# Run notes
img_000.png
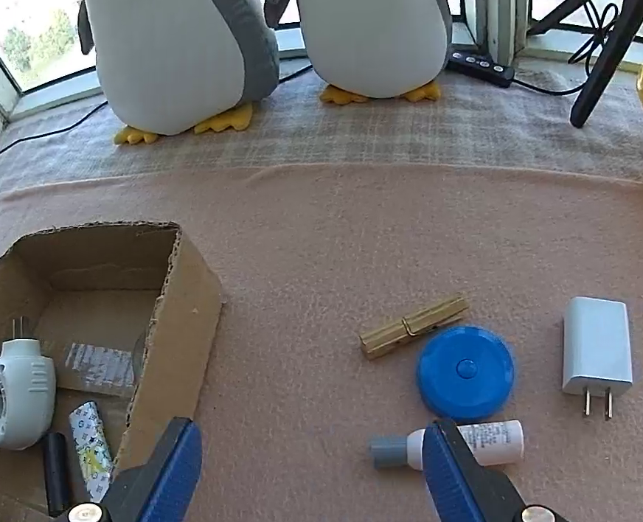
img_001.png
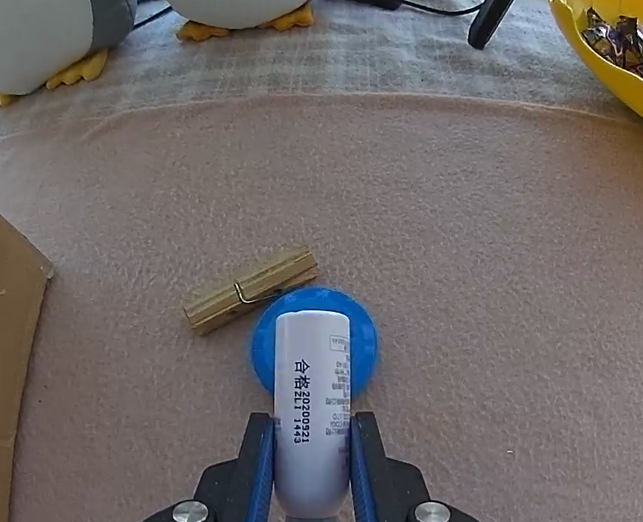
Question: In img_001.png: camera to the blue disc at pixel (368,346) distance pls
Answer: Somewhere near 6.7 inches.

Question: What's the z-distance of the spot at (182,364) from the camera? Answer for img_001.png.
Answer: Around 7.3 inches.

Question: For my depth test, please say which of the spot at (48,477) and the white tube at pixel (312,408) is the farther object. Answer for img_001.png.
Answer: The spot at (48,477) is the more distant one.

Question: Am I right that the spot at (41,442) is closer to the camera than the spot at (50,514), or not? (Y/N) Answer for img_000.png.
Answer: N

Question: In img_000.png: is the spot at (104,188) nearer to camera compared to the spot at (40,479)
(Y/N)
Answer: N

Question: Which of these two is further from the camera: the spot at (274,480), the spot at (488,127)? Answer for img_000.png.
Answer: That's the spot at (488,127).

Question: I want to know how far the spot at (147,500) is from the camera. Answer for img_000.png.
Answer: The camera is 2.9 inches from the spot at (147,500).

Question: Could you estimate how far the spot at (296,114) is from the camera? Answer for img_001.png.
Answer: Depth: 10.0 inches.

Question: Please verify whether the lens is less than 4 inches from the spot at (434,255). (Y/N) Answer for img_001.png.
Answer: N

